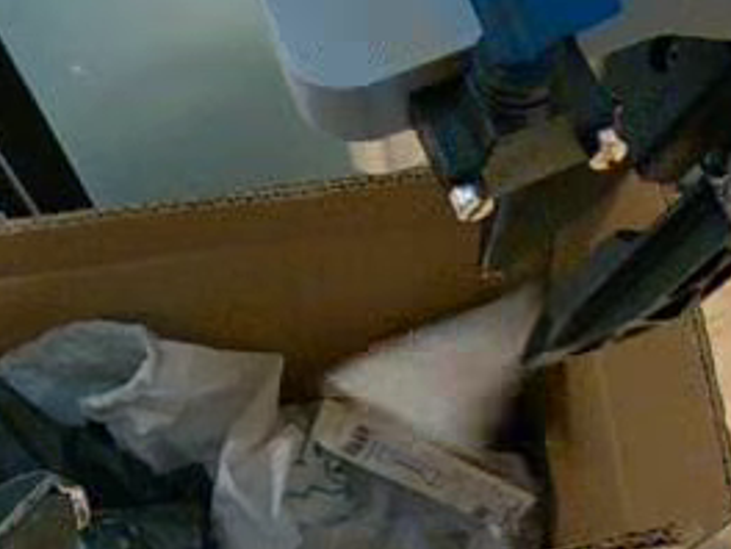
deeper object, the surface at x=516, y=530 vs the surface at x=701, y=137: The surface at x=516, y=530.
camera range to the cardboard box at pixel x=134, y=467: 58.5 cm.
the cardboard box at pixel x=134, y=467 ↔ the surface at x=148, y=406 distance: 4.0 cm.
real distance the surface at x=516, y=530 to the surface at x=247, y=428: 15.1 cm.
